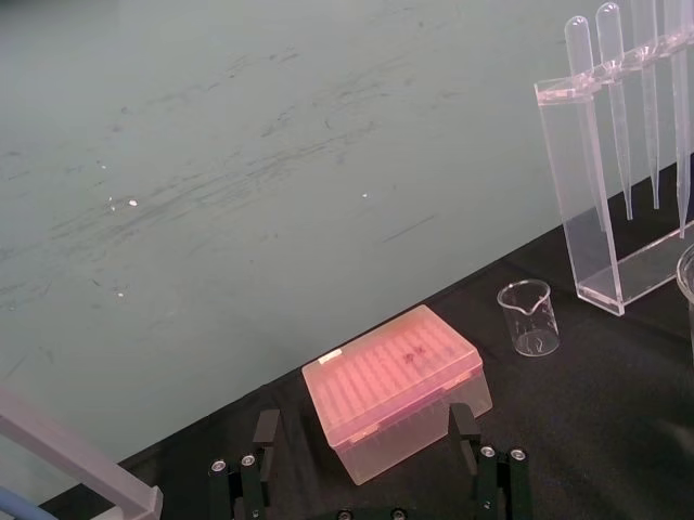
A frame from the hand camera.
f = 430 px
Depth difference? the surface at (195, 406) vs. the pink tip box seen at (395, 384).
a. 0.232 m
b. 0.392 m
b. 0.392 m
Of the two, the surface at (666, 489) and the surface at (90, 268), which is closest to the camera?
a. the surface at (666, 489)
b. the surface at (90, 268)
a. the surface at (666, 489)
distance from camera to the surface at (240, 304)?
a. 1.457 m
b. 0.981 m
c. 0.660 m
c. 0.660 m
Where along the depth axis is the surface at (489, 369), counting from the camera?
a. 0.181 m
b. 0.342 m
b. 0.342 m
I'd like the distance from the camera to the surface at (294, 358).
a. 0.469 m
b. 0.715 m
b. 0.715 m
camera to the surface at (24, 249) distance pls
a. 0.552 m
b. 0.372 m
a. 0.552 m
